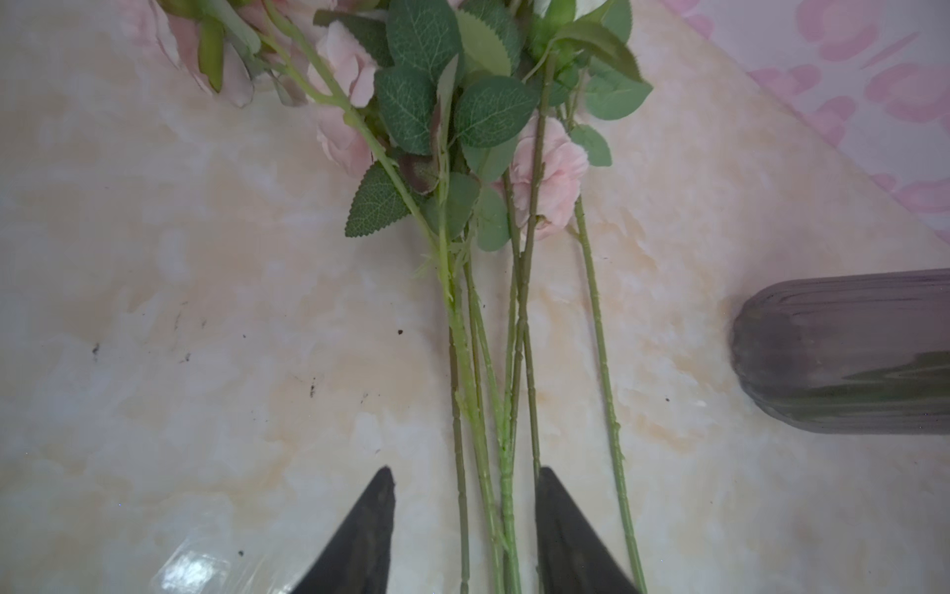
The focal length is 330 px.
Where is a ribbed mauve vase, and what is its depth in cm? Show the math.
Pixel: (842, 354)
Edges: (840, 276), (840, 433)
Apparent size = 433 - 276 = 157 px
Real size ≈ 9.8 cm
Depth = focal length · real size / apparent size = 330 · 9.8 / 157 = 20.6 cm
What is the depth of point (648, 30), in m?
0.303
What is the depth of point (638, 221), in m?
0.257
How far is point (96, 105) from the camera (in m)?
0.171
